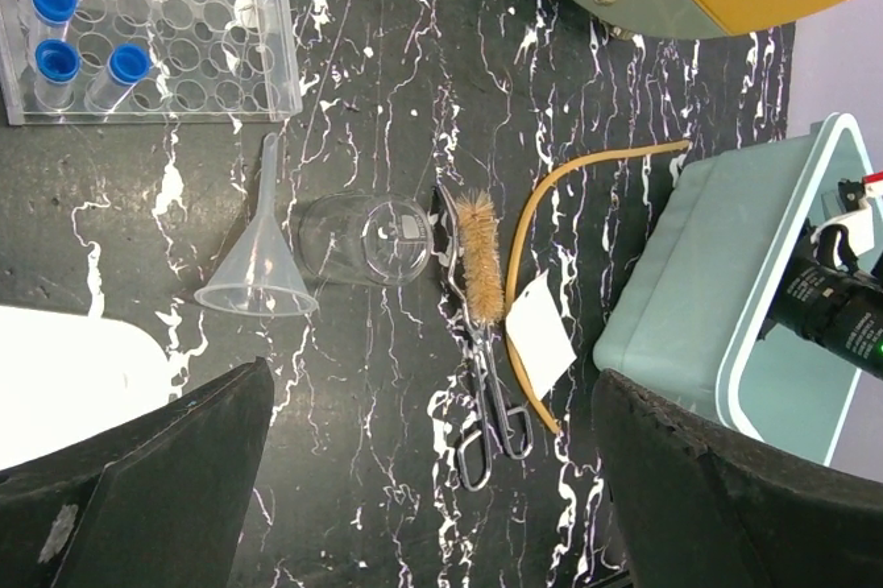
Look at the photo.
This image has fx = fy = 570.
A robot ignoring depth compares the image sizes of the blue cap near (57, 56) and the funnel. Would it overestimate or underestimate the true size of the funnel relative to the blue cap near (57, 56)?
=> underestimate
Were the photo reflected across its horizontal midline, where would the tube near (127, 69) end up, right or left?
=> left
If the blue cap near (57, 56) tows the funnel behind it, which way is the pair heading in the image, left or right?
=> left
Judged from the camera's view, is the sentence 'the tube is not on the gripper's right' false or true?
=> true
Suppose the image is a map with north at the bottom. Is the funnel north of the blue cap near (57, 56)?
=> yes
